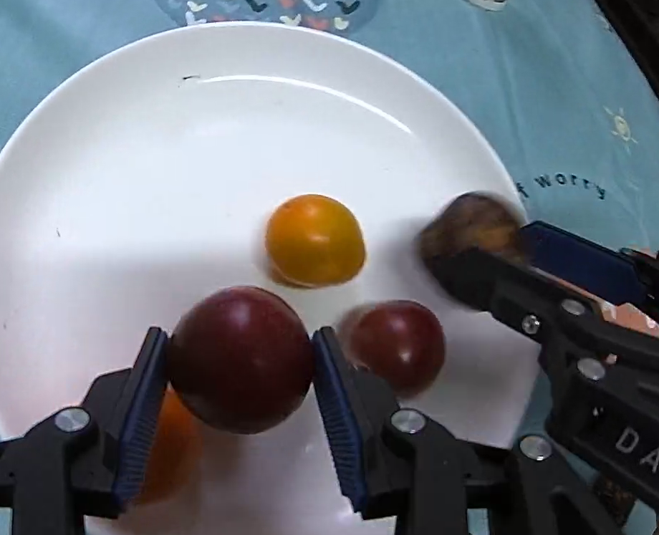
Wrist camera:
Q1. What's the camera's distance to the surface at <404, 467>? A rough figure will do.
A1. 8 cm.

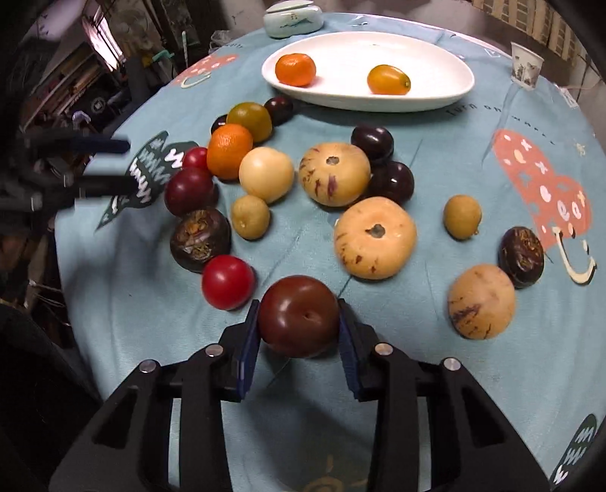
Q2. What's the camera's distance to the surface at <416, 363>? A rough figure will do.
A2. 7 cm.

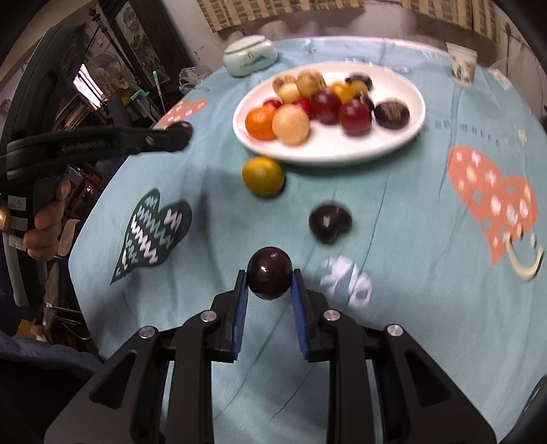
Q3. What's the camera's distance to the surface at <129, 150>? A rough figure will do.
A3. 10 cm.

